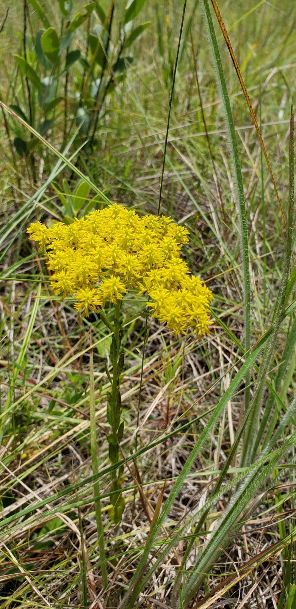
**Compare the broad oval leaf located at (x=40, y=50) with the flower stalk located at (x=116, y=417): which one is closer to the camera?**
Should be the flower stalk.

